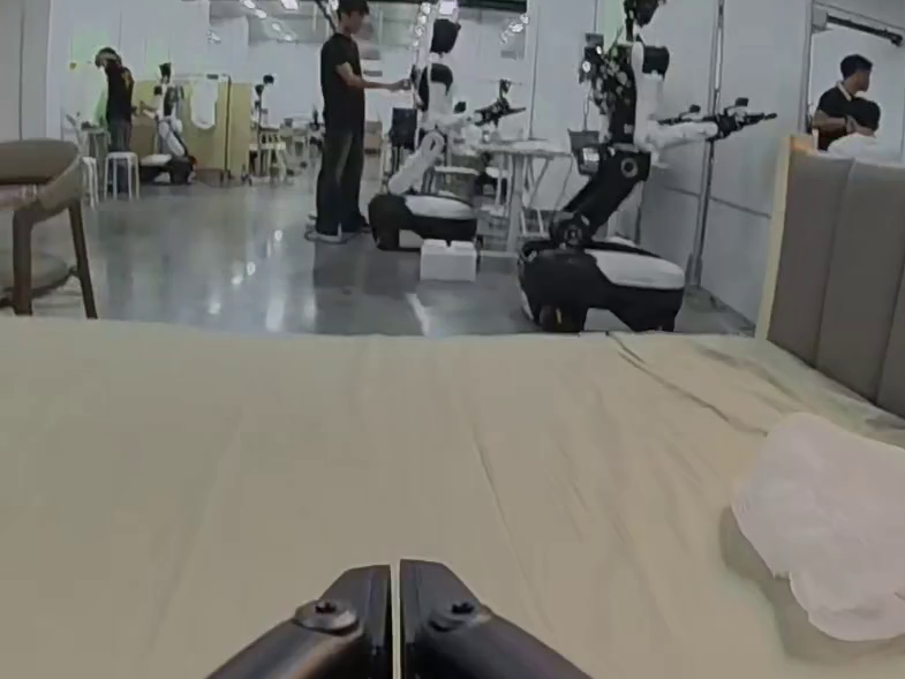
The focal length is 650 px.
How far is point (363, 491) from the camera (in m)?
0.593
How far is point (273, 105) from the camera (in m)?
7.513
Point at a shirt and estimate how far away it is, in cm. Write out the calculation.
Pixel: (340, 103)
Edges: (339, 31), (345, 128)
Apparent size = √((345 − 339)² + (128 − 31)²) = 97 px
Real size ≈ 66.1 cm
Depth = focal length × real size ÷ apparent size = 650 × 66.1 ÷ 97 = 442.9 cm
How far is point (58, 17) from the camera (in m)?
6.148
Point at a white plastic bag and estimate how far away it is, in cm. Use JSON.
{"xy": [870, 527], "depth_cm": 42.4}
